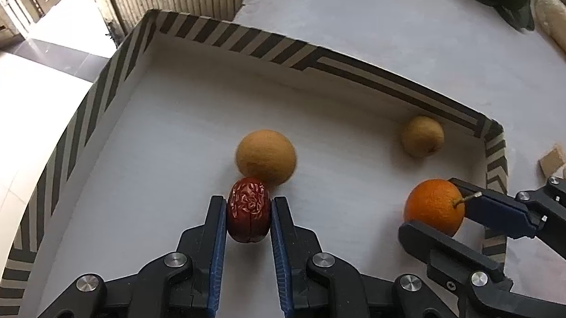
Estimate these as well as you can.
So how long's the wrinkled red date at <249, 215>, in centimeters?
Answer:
My estimate is 3 cm.
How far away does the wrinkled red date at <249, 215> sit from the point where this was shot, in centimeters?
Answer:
11 cm or so.
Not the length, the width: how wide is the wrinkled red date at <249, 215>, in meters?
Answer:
0.02 m, roughly.
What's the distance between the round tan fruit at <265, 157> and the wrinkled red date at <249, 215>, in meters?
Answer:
Close to 0.03 m.
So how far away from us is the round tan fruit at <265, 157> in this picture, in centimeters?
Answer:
I'd say 12 cm.
